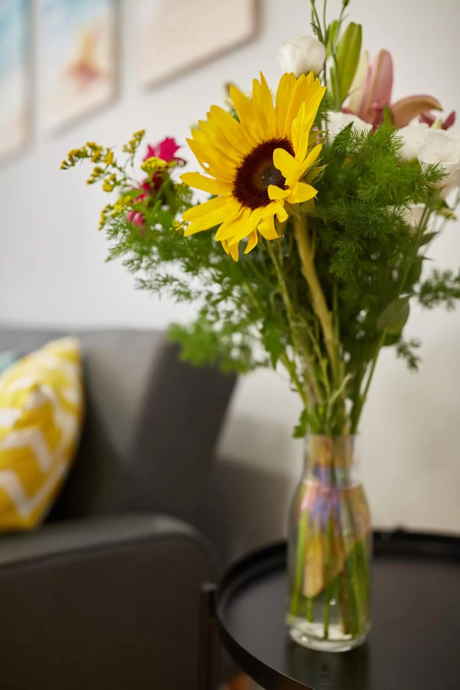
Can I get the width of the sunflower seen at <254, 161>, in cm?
~16 cm
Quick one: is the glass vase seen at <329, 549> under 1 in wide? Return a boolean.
false
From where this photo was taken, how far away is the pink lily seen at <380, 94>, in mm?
~927 mm
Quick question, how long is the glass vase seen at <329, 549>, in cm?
~21 cm
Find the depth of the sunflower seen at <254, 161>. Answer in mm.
~827 mm
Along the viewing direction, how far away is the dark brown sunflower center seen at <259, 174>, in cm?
~82 cm
